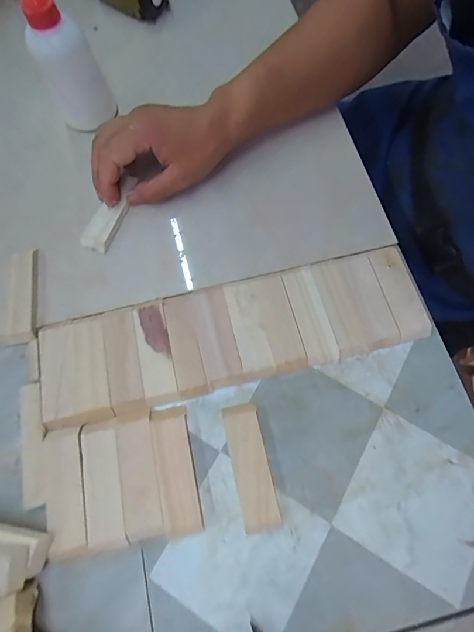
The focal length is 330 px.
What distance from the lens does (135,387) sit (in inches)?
11.58

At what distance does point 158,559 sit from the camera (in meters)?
0.26

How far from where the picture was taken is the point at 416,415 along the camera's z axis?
290 mm

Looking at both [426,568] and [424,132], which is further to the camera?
[424,132]

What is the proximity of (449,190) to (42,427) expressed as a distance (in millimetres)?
453

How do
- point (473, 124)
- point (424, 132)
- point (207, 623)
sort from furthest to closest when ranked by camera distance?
point (424, 132), point (473, 124), point (207, 623)

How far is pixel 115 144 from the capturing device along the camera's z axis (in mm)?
306

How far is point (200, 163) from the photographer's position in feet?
1.08

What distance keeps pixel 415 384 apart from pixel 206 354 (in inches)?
7.60

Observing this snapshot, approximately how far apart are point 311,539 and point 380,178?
0.41 metres

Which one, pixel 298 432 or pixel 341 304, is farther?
pixel 341 304

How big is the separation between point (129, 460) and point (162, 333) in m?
0.11

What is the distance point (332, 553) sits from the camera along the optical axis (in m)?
0.26

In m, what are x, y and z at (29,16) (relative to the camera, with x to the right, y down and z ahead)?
(-0.182, -0.262, 0.288)

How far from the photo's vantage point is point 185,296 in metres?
0.32

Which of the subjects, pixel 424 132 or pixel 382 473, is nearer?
pixel 382 473

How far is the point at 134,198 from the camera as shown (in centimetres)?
34.5

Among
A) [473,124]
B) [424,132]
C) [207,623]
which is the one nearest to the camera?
[207,623]

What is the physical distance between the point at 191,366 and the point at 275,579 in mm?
179

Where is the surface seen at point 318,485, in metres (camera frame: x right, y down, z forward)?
(0.067, 0.140, 0.272)

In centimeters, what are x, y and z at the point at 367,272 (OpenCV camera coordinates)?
(12.9, -4.3, 32.7)

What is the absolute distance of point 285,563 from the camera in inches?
10.11

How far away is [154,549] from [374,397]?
0.22 m
